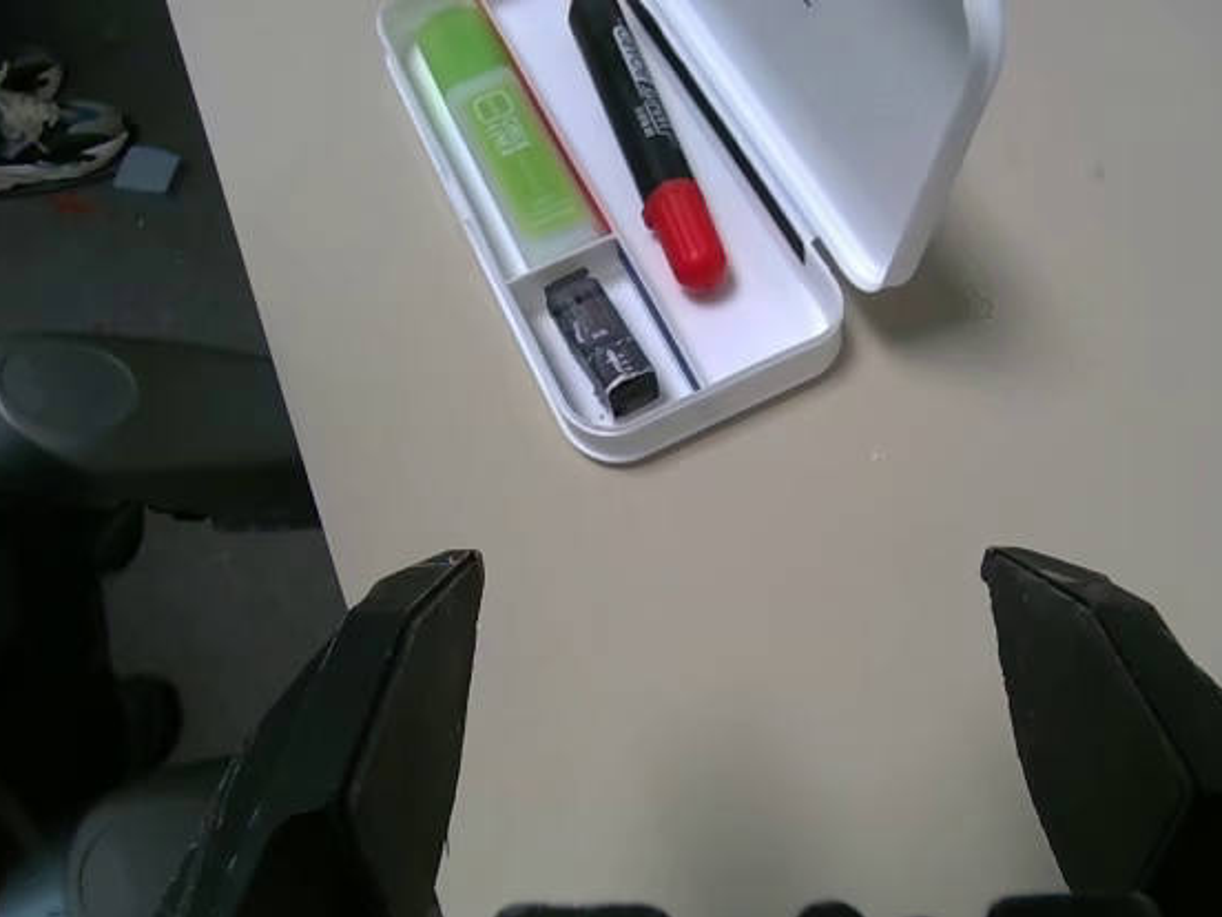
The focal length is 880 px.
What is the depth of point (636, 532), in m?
0.236
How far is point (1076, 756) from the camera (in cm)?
9.5
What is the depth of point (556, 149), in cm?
27.3
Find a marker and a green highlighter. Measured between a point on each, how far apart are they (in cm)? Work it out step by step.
Marker: at (676, 211), depth ≈ 25.6 cm
Green highlighter: at (530, 178), depth ≈ 26.7 cm
Difference in the image plane ≈ 4.7 cm
Depth difference = 26.7 - 25.6 = 1.1 cm
Distance = √(difference in the image plane² + depth difference²) = √(4.7² + 1.1²) = 4.8 cm
